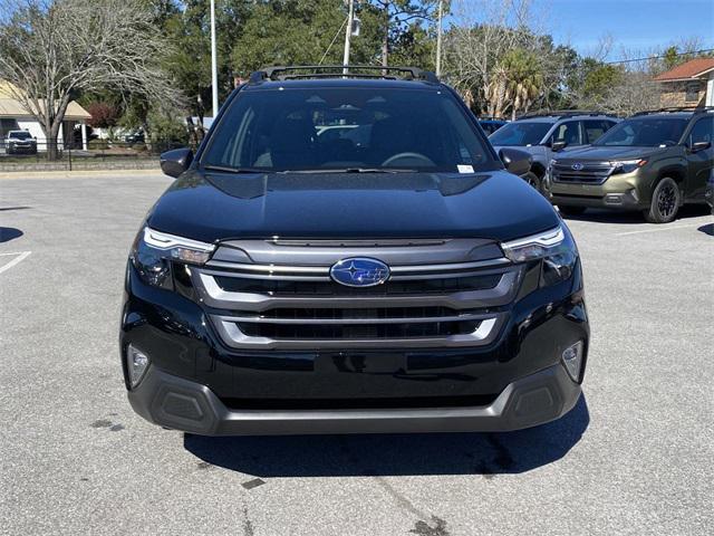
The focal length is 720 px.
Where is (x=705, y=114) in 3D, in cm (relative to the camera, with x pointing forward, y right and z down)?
(1305, 632, -278)

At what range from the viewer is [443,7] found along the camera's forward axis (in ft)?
150

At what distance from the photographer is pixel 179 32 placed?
40531mm

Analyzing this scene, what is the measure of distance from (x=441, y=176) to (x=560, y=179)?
9.63m

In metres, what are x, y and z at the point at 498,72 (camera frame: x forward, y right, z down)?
(41.88, 8.21, -11.39)

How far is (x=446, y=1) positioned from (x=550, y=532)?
1844 inches

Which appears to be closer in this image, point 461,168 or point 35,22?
point 461,168

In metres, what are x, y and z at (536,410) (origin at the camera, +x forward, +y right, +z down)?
(3.03, 0.75, 0.60)

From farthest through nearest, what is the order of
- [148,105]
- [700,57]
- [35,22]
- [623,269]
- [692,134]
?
[700,57] → [148,105] → [35,22] → [692,134] → [623,269]

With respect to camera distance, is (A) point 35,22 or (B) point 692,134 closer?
(B) point 692,134

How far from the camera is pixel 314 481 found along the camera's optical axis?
334 centimetres

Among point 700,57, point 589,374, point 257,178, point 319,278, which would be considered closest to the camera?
point 319,278

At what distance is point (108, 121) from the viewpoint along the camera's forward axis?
68.7m

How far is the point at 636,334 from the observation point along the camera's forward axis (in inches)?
225

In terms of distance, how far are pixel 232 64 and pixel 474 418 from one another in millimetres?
40950

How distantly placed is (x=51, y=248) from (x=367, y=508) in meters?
7.78

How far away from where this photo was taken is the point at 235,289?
2.87 m

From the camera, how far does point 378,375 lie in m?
2.85

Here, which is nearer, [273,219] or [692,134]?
[273,219]

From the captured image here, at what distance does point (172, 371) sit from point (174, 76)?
39.5m

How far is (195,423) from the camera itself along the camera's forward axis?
2957 millimetres

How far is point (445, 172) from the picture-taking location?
396cm

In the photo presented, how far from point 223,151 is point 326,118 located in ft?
2.21
